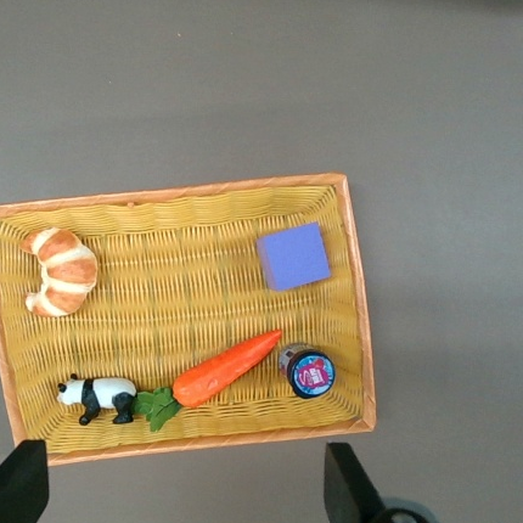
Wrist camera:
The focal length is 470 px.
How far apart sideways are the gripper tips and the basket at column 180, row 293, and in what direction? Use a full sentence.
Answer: In the left-right direction, the basket at column 180, row 293 is displaced from the claw by 3.2 centimetres left.
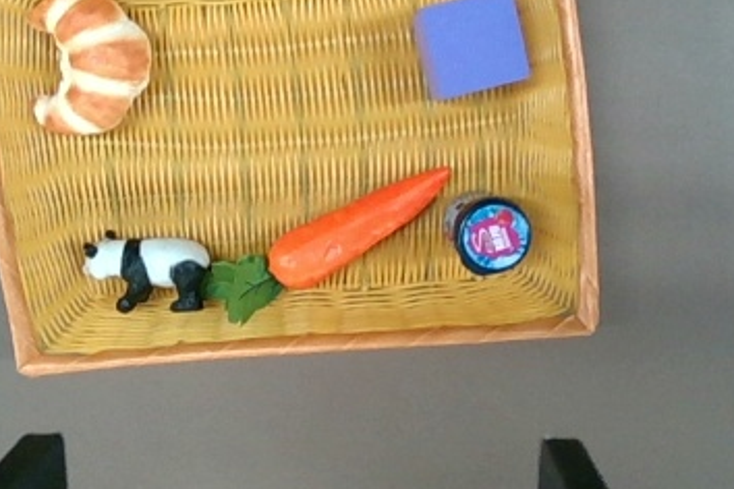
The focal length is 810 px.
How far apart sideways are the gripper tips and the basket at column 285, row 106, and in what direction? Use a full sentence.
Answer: In the left-right direction, the basket at column 285, row 106 is displaced from the claw by 4.0 centimetres left.
